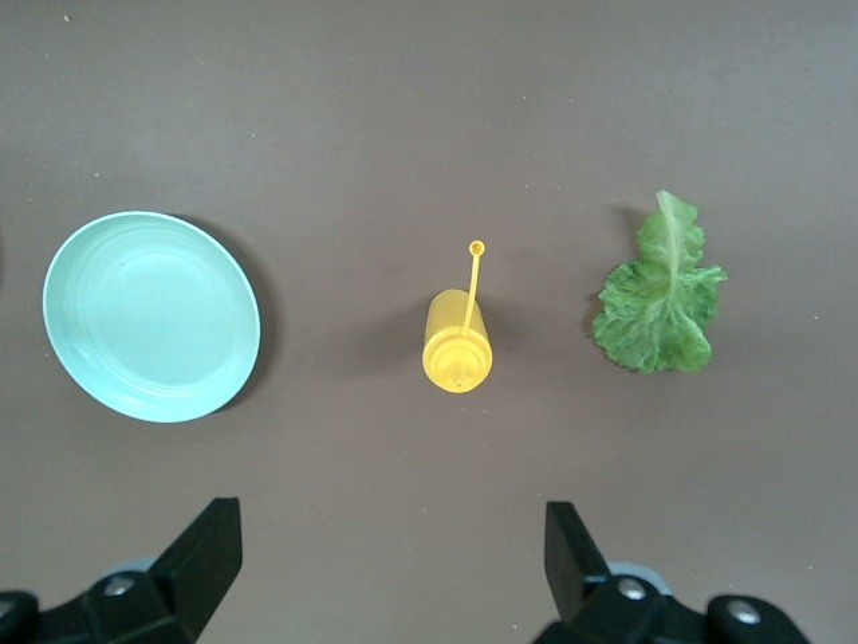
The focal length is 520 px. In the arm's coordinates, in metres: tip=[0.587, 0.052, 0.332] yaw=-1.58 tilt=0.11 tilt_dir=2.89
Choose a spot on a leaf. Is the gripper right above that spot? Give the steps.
Leaf: pixel (660, 301)
Spot straight below the gripper: (421, 343)
Error right in the picture ~ 0.210 m
Error up in the picture ~ 0.011 m
Picture right, in the arm's axes = (cos(yaw), sin(yaw)) = (cos(-1.58), sin(-1.58)) = (-0.009, -1.000)
Picture up, in the arm's axes = (-sin(yaw), cos(yaw)) = (1.000, -0.009)
Move = error right * picture right + error up * picture up = 0.210 * (-0.009, -1.000) + 0.011 * (1.000, -0.009) = (0.009, -0.210) m
New position = tip + move = (0.587, 0.052) + (0.009, -0.210) = (0.596, -0.158) m
Length of the move = sqrt(0.009**2 + (-0.210)**2) = 0.210 m
Lined up (within 0.02 m)? 0.210 >= 0.02, so no
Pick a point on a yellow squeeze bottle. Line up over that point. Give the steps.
Yellow squeeze bottle: pixel (457, 349)
Spot straight below the gripper: (421, 343)
Error right in the picture ~ 0.025 m
Error up in the picture ~ 0.002 m
Picture right, in the arm's axes = (cos(yaw), sin(yaw)) = (cos(-1.58), sin(-1.58)) = (-0.009, -1.000)
Picture up, in the arm's axes = (-sin(yaw), cos(yaw)) = (1.000, -0.009)
Move = error right * picture right + error up * picture up = 0.025 * (-0.009, -1.000) + 0.002 * (1.000, -0.009) = (0.002, -0.025) m
New position = tip + move = (0.587, 0.052) + (0.002, -0.025) = (0.589, 0.027) m
Length of the move = sqrt(0.002**2 + (-0.025)**2) = 0.025 m
Lined up to begin with (within 0.02 m)? 0.025 >= 0.02, so no
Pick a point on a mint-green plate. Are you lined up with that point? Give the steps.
Mint-green plate: pixel (150, 307)
Spot straight below the gripper: (421, 343)
Error right in the picture ~ -0.260 m
Error up in the picture ~ 0.005 m
Picture right, in the arm's axes = (cos(yaw), sin(yaw)) = (cos(-1.58), sin(-1.58)) = (-0.009, -1.000)
Picture up, in the arm's axes = (-sin(yaw), cos(yaw)) = (1.000, -0.009)
Move = error right * picture right + error up * picture up = -0.260 * (-0.009, -1.000) + 0.005 * (1.000, -0.009) = (0.007, 0.260) m
New position = tip + move = (0.587, 0.052) + (0.007, 0.260) = (0.594, 0.312) m
Length of the move = sqrt(0.007**2 + 0.260**2) = 0.260 m
Lined up (within 0.02 m)? 0.260 >= 0.02, so no
